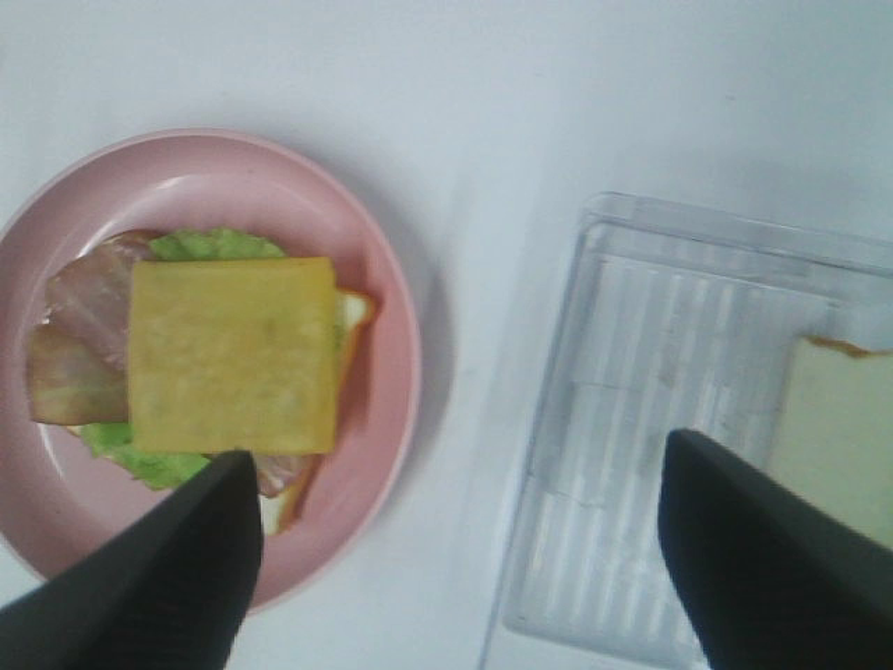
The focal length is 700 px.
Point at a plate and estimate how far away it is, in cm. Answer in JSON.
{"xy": [66, 501], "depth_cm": 32.1}
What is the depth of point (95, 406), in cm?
29.6
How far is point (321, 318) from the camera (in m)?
0.287
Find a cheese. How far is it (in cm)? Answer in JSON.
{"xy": [230, 349], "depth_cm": 28.3}
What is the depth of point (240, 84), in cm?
33.2
